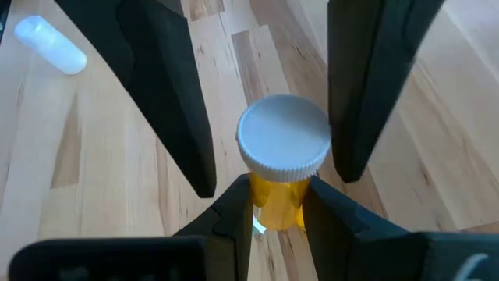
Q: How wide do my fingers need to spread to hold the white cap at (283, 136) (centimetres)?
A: 2.5
